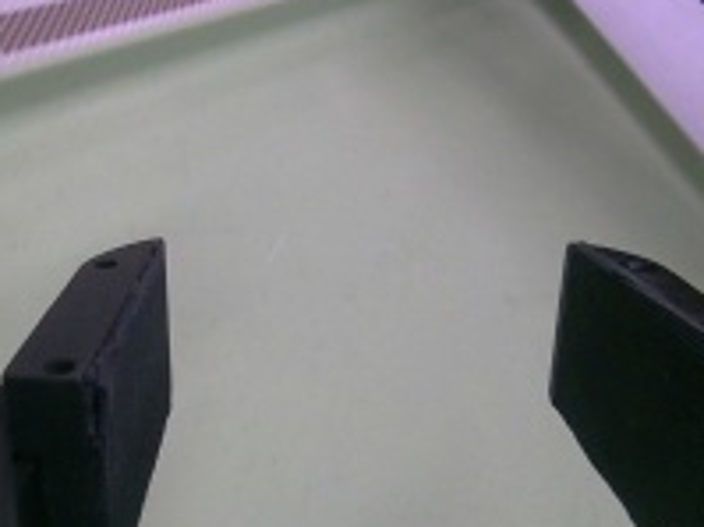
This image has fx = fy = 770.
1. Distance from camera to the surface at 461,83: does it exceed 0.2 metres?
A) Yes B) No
A)
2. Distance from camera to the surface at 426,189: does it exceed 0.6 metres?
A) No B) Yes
A)
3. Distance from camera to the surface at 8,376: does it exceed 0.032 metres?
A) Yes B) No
A)
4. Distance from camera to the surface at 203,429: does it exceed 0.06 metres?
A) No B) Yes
B)
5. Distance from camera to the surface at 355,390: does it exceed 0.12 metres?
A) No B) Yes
B)
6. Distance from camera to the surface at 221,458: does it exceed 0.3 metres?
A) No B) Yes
A)
